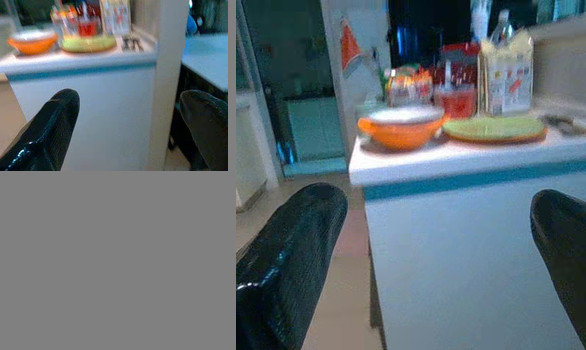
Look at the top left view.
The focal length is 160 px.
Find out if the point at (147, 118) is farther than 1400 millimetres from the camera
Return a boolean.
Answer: false
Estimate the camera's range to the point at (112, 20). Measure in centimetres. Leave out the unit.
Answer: 79
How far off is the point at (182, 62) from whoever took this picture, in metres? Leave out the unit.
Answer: 0.63
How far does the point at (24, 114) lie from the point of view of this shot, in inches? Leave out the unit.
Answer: 25
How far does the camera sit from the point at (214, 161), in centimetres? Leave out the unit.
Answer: 7
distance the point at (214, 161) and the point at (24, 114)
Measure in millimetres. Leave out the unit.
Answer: 688
